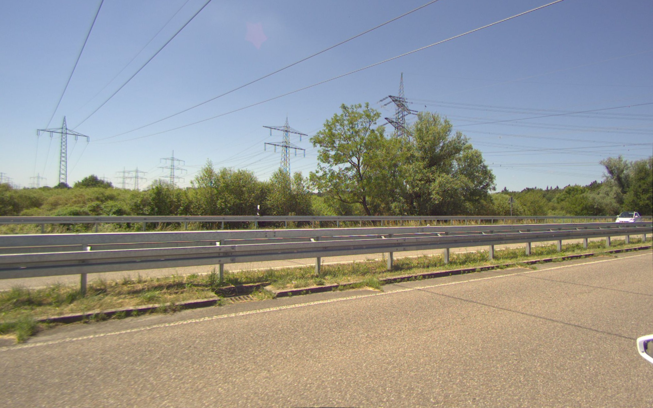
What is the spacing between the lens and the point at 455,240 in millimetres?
8893

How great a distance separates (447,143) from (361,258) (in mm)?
33213

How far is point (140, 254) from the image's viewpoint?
515 cm

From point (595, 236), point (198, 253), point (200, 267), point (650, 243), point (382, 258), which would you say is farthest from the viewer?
point (595, 236)

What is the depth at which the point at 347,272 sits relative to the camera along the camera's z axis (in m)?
7.09

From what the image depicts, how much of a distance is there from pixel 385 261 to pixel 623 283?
4769mm

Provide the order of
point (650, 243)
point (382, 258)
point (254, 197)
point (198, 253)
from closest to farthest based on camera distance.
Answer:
1. point (198, 253)
2. point (382, 258)
3. point (650, 243)
4. point (254, 197)

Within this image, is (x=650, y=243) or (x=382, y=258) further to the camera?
(x=650, y=243)

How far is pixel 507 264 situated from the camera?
8863 mm

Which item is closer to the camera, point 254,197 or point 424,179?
point 254,197

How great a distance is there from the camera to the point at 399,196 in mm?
38155

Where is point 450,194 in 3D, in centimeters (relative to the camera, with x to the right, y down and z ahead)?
(1514, -141, 4161)

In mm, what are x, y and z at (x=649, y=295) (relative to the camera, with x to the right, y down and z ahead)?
(5596, 1504, 5848)

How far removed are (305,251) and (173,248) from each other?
2347 millimetres

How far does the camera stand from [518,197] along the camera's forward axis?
179 ft

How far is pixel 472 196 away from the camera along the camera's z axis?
42.3 metres

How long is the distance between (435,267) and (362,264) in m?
1.70

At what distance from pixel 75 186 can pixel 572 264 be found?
128 feet

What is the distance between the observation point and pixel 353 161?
34.8m

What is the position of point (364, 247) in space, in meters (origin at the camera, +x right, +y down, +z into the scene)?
(0.76, 0.85, 7.28)

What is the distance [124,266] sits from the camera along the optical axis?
5034mm

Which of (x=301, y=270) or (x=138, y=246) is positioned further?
(x=301, y=270)

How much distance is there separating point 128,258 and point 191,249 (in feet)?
2.93
